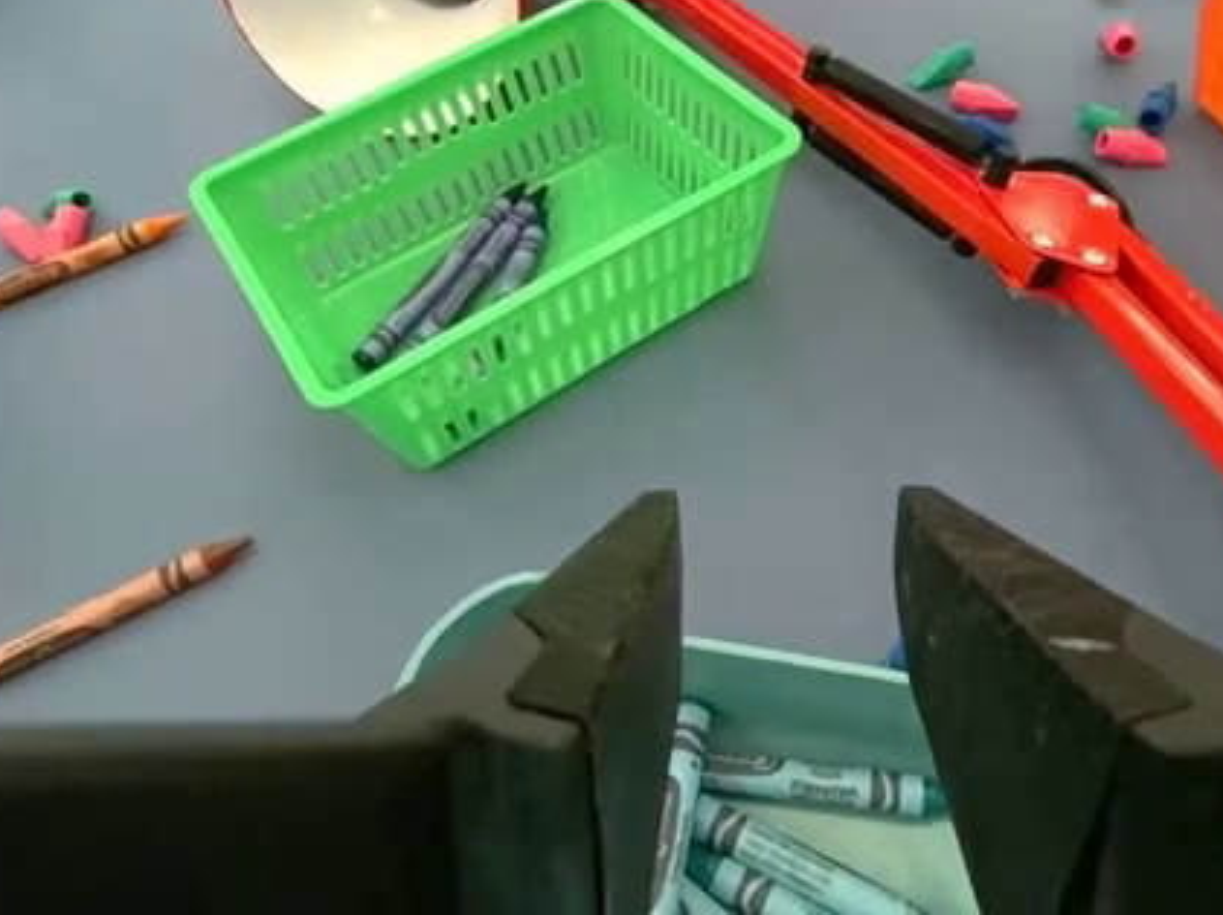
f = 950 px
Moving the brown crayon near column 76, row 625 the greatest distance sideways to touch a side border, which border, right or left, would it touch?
right
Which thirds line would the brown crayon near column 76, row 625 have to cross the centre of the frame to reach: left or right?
right
